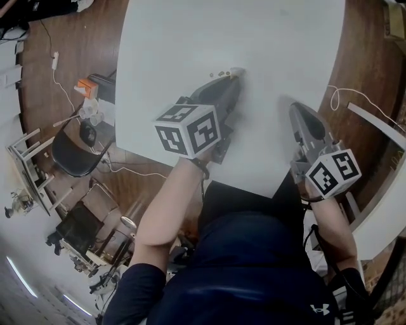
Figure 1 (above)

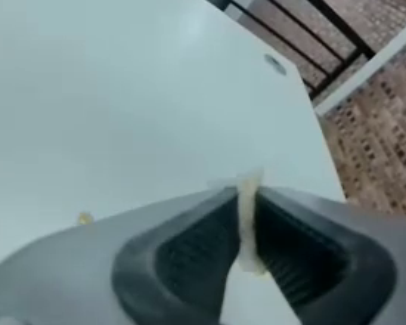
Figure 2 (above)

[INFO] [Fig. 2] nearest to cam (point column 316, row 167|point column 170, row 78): Point column 170, row 78.
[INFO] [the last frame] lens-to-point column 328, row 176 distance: 30.9 cm.
